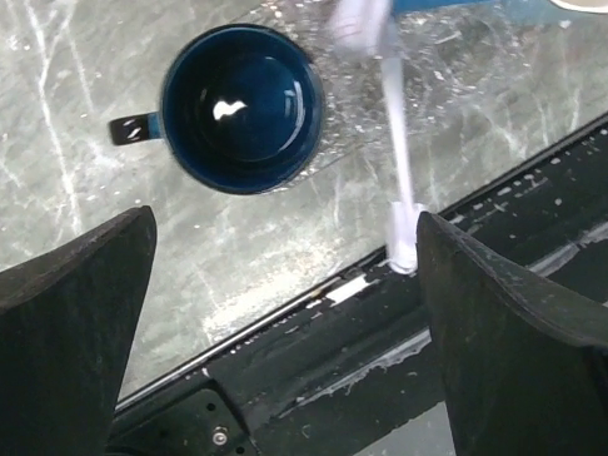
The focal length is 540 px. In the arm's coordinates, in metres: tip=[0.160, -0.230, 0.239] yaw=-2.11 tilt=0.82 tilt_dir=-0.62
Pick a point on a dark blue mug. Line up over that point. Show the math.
Dark blue mug: at (235, 120)
Where the gripper would land: (271, 168)
Offset right in the image: about -0.023 m
Offset up in the image: about 0.027 m
Image right, in the arm's axes = (cos(yaw), sin(yaw)) = (cos(-2.11), sin(-2.11)) = (-0.513, -0.858)
Image up, in the arm's axes = (-sin(yaw), cos(yaw)) = (0.858, -0.513)
Move = offset right * image right + offset up * image up = -0.023 * (-0.513, -0.858) + 0.027 * (0.858, -0.513) = (0.035, 0.006) m
Target = tip + move = (0.160, -0.230) + (0.035, 0.006) = (0.195, -0.224) m
Length of the move = sqrt(0.035^2 + 0.006^2) = 0.036 m
Lined up before the move (within 0.02 m)? 0.036 >= 0.02, so no
